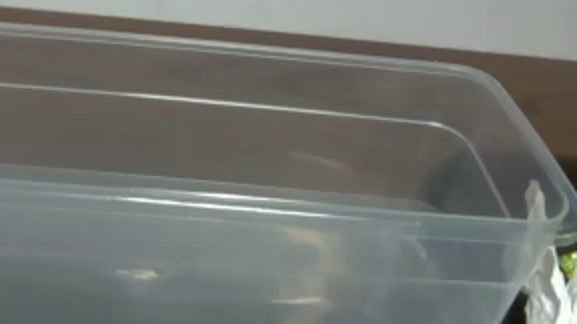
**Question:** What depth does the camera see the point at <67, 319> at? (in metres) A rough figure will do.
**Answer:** The point at <67, 319> sits about 0.26 metres away.

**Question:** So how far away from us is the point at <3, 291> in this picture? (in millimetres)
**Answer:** About 248 millimetres.

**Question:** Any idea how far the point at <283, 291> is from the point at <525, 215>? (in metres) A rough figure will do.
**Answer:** About 0.11 metres.

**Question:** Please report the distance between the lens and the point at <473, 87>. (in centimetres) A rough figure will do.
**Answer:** Looks like 33 centimetres.

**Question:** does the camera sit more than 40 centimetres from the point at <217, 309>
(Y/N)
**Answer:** N.

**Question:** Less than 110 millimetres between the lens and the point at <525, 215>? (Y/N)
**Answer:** N.

